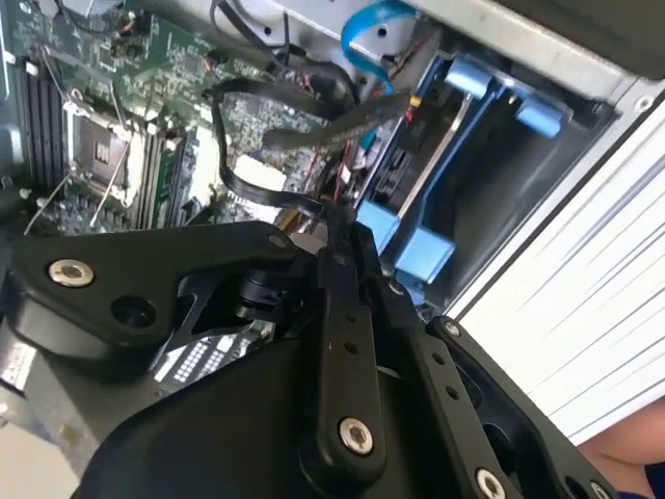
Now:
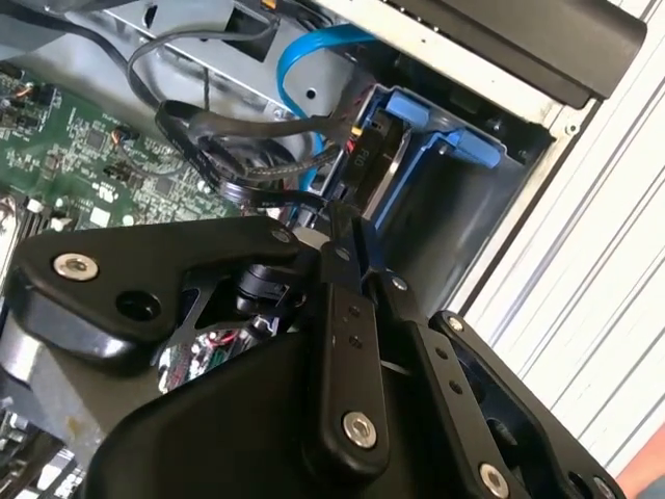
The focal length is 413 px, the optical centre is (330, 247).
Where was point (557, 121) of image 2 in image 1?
[627, 95]
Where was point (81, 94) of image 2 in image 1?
[173, 16]
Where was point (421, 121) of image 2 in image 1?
[479, 91]
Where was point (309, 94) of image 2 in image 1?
[380, 32]
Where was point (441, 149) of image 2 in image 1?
[509, 98]
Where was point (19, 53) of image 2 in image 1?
[119, 0]
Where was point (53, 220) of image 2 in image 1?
[168, 141]
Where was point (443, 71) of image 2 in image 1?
[502, 48]
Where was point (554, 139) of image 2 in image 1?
[620, 115]
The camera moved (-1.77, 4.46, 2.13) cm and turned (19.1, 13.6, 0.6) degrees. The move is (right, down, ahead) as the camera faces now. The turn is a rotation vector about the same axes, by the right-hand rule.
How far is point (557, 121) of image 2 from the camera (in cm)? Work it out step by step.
In image 1: (627, 95)
Lens distortion: small
Corrected for the turn = (627, 95) rotated by (-19.1, -13.6, -0.6) degrees = (485, 246)
Shift in y = 246 - 121 = 125 px
Pixels from centre = 246 - 247 = -1 px
Depth = (focal length * move down - pixels from centre * move ahead) / shift = (413 * 4.46 - (-1) * 2.13) / 125 = (1841.98 - (-2.13)) / 125 = 1844.11 / 125 = 14.8 cm
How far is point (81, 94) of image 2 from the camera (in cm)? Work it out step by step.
In image 1: (173, 16)
Lens distortion: small
Corrected for the turn = (173, 16) rotated by (-19.1, -13.6, -0.6) degrees = (74, 159)
Shift in y = 159 - 94 = 65 px
Pixels from centre = 159 - 247 = -88 px
Depth = (focal length * move down - pixels from centre * move ahead) / shift = (413 * 4.46 - (-88) * 2.13) / 65 = (1841.98 - (-187.44)) / 65 = 2029.42 / 65 = 31.2 cm
